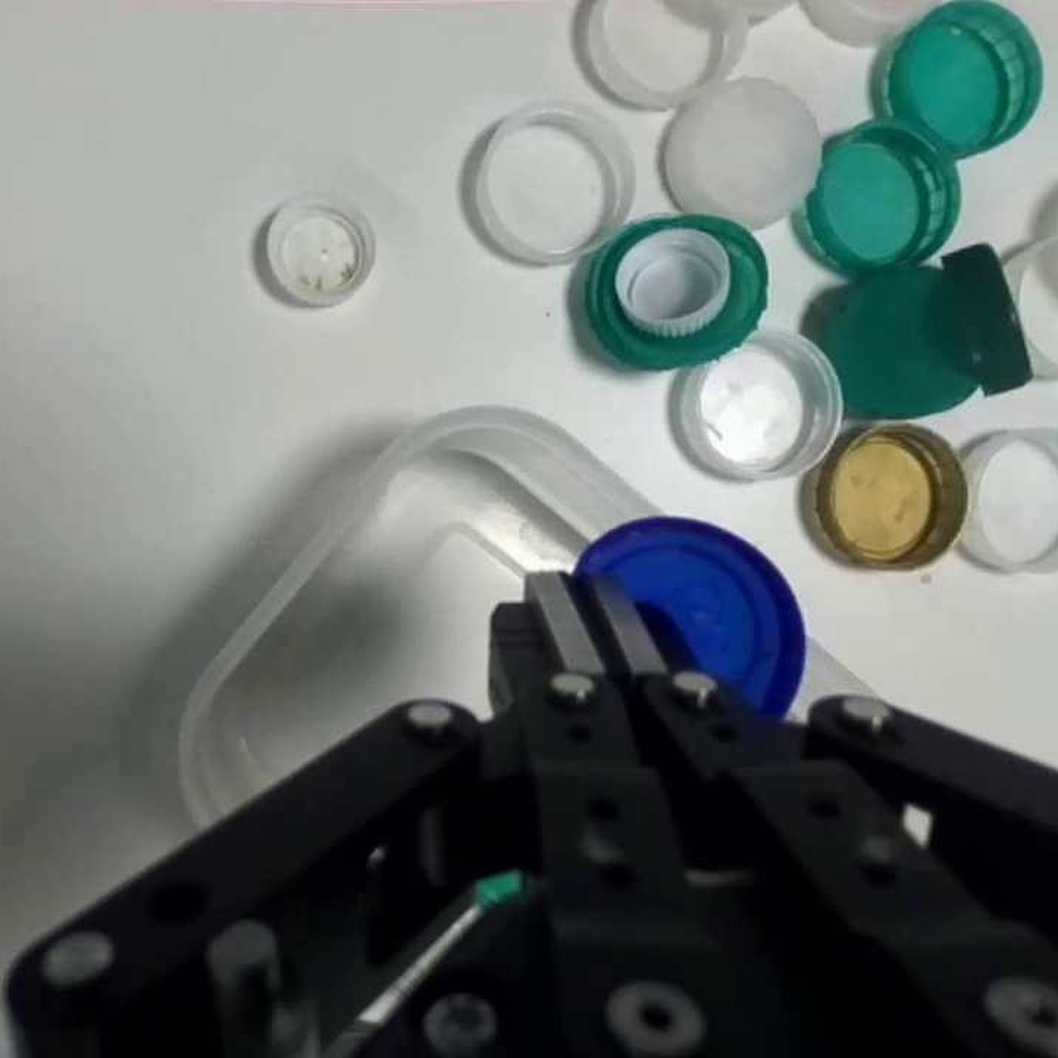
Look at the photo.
Input: I'm curious how wide the gold cap at column 888, row 498 is. In cm, please. Format: JSON
Output: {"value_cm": 4.1}
Input: Give me the range from the camera to the round dark-blue cap at column 709, row 603. In cm, please. Format: JSON
Output: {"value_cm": 17.3}
Input: Estimate the camera's range to the gold cap at column 888, row 498. In cm, please. Format: JSON
Output: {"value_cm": 28.9}
Input: Looking at this photo, what's the depth of the shallow translucent whitish container, in cm? Format: JSON
Output: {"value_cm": 27.4}
